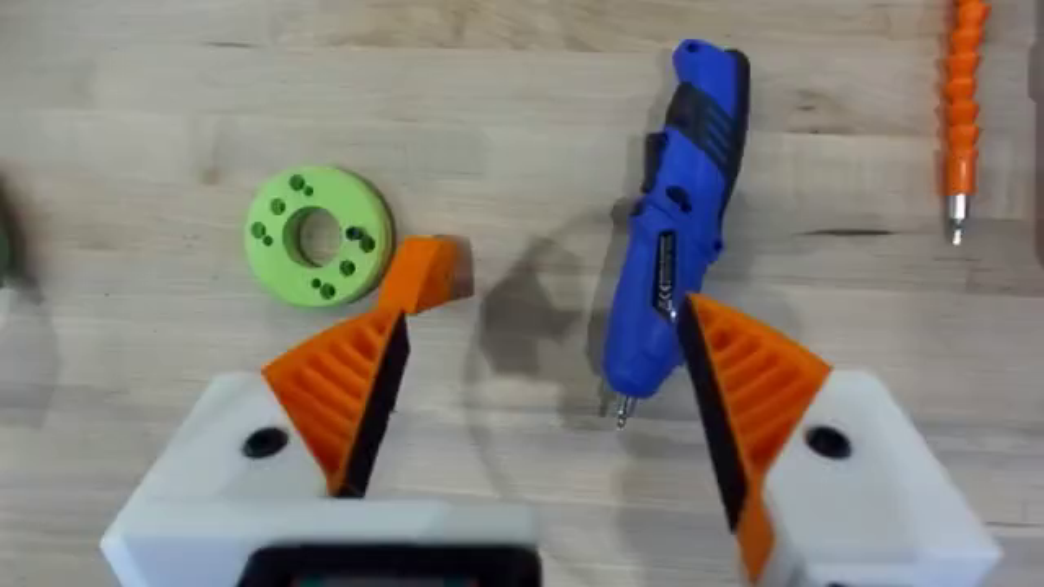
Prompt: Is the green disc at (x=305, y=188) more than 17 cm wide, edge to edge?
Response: No

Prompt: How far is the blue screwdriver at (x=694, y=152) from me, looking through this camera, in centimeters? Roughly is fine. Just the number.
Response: 33

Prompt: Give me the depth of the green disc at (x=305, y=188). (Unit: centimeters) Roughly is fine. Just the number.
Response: 37

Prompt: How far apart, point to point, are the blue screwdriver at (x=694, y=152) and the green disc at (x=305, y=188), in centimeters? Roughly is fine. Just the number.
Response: 23

